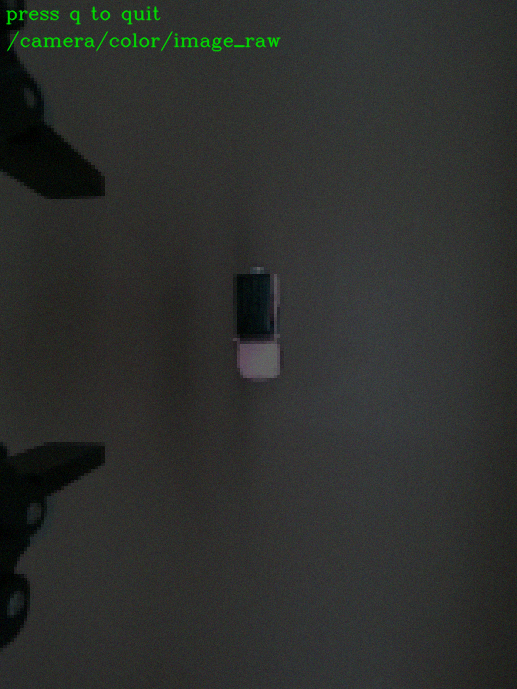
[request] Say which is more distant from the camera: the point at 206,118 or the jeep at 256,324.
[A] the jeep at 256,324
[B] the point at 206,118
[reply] [B]
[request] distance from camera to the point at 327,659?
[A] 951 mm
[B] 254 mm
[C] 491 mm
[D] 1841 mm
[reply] [C]
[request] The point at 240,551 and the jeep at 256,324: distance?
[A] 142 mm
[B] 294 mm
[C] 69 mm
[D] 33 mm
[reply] [B]
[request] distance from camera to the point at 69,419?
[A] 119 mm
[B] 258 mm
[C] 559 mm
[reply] [C]
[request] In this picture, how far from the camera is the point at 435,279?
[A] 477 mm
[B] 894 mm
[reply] [A]
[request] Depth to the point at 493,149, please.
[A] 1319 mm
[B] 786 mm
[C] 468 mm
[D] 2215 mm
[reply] [C]
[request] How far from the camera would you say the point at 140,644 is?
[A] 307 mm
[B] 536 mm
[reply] [B]
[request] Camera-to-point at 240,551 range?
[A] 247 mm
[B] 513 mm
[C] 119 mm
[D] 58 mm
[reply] [B]
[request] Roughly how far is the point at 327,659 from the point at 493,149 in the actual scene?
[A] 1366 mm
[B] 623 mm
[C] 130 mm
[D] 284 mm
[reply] [B]
